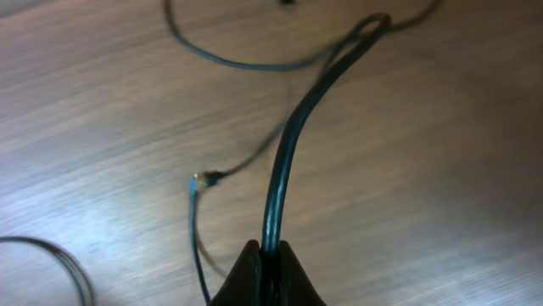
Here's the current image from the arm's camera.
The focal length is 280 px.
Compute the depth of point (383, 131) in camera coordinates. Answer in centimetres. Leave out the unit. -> 33.4
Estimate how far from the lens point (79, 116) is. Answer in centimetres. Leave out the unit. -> 34.3
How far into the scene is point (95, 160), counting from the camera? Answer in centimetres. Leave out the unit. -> 33.5
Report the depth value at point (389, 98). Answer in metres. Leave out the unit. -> 0.340
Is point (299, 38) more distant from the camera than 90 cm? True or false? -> False
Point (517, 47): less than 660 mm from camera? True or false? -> True
